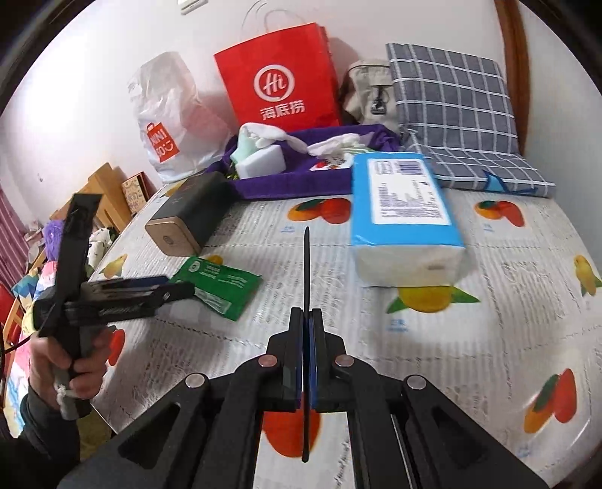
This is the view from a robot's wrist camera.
What depth does the camera see the spot at (210, 298) at in inches?
Somewhere near 9.0 inches.
What depth would a depth sensor at the camera report for the spot at (208, 414) in inches?
2.3 inches from the camera.
Pick the farther one: the spot at (421, 295) or the spot at (219, 86).
My answer is the spot at (219, 86).
How much farther than the spot at (342, 429) is the spot at (158, 158) from the camera in inches?
It's 13.3 inches farther away.
For this image, determine the depth of the spot at (482, 225). Measure in inches.
Close to 8.4 inches.
how far is the spot at (208, 414) from the spot at (219, 86) in real life
Measure in inches.
Just about 27.3 inches.
